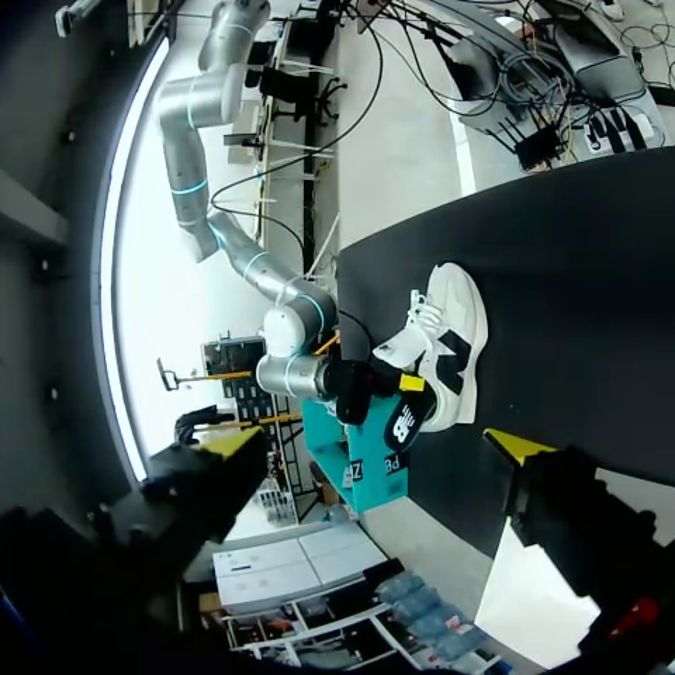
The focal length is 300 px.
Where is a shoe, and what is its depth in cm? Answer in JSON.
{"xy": [452, 317], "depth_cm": 45.0}
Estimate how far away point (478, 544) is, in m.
0.477
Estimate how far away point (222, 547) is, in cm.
239.8
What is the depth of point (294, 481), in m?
3.439
